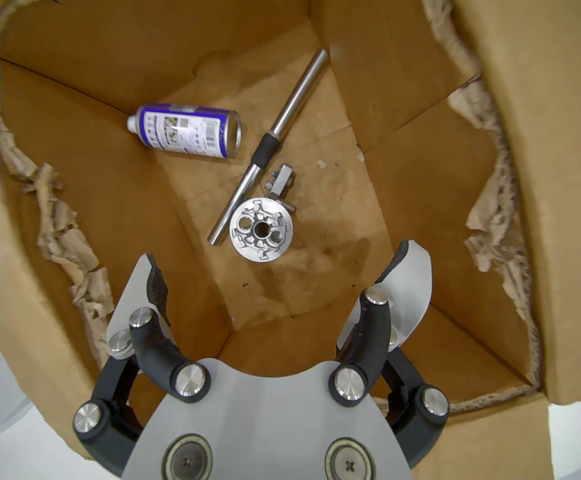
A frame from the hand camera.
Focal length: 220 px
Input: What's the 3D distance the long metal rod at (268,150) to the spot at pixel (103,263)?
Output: 0.172 m
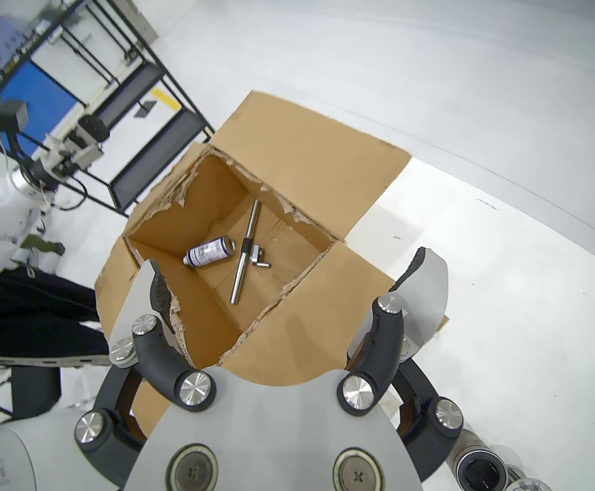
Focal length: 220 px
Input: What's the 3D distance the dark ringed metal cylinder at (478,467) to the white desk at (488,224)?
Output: 0.313 m
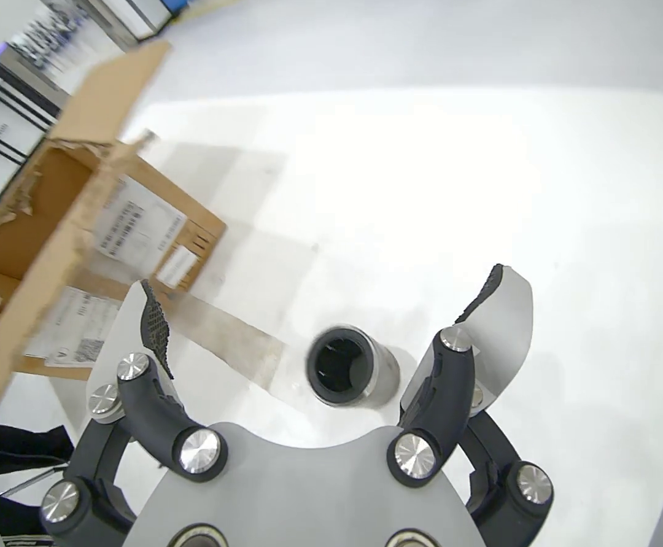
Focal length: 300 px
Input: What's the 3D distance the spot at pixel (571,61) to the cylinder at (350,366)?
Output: 1.514 m
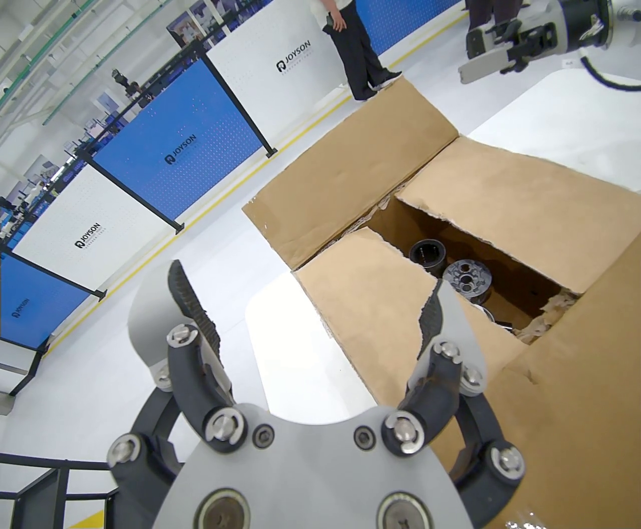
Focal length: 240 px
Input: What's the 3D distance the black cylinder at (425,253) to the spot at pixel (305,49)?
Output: 2.972 m
